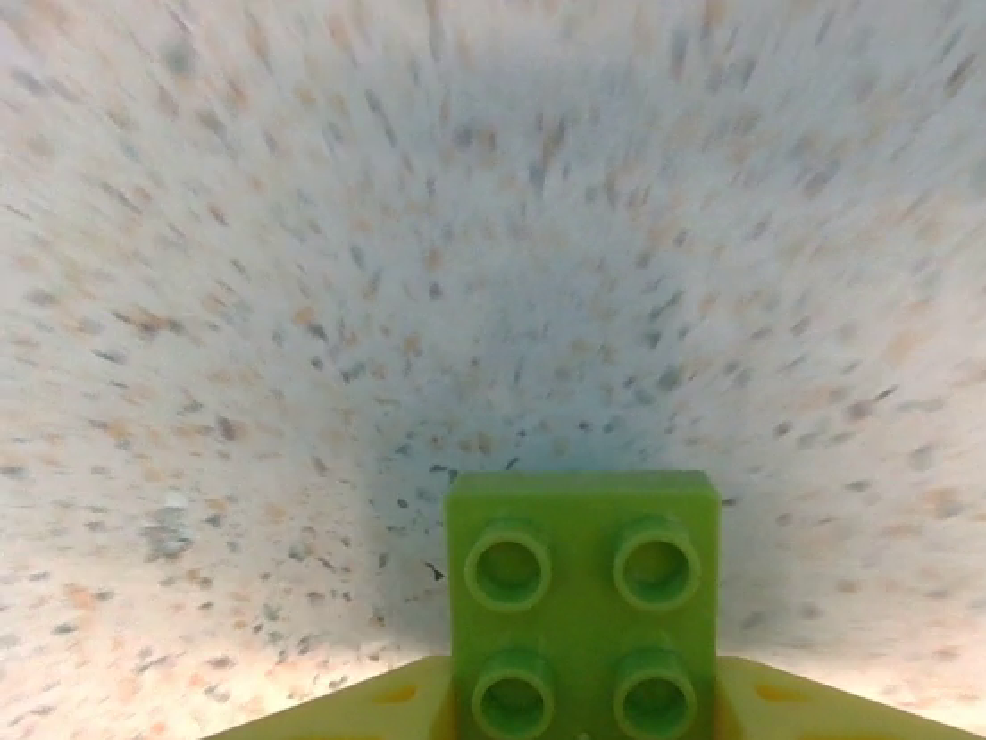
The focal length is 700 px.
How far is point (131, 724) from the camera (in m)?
0.115
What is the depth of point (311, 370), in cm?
10.7
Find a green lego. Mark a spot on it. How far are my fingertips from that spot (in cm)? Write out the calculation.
Where the fingertips would meet: at (584, 694), depth ≈ 9.3 cm
Green lego: at (584, 660), depth ≈ 8.8 cm
Forward = object depth − fingertip depth = 8.8 − 9.3 = -0.5 cm
Right of the fingertips ≈ 0.0 cm
Down from the fingertips ≈ -0.6 cm
Distance = √(forward² + right² + down²) = √((-0.5)² + 0.0² + (-0.6)²) = 0.8 cm
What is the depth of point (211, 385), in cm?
10.7
